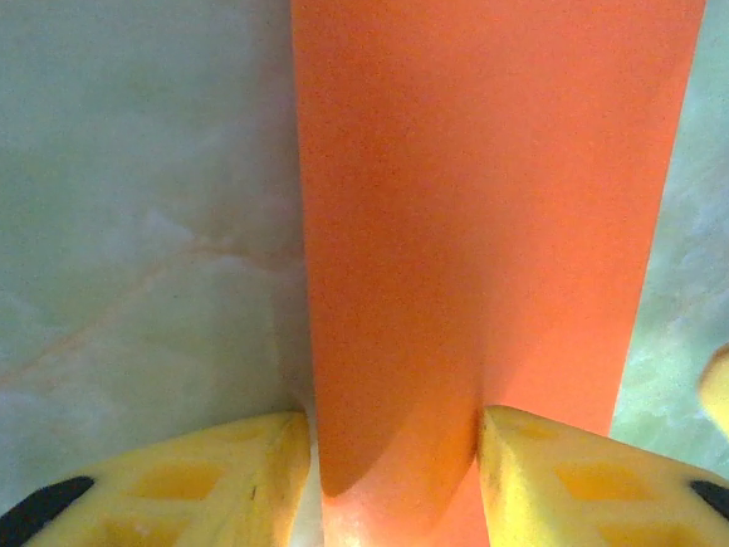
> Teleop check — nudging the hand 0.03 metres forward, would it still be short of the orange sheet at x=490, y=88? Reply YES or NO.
NO
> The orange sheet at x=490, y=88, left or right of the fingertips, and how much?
0.7 inches to the right
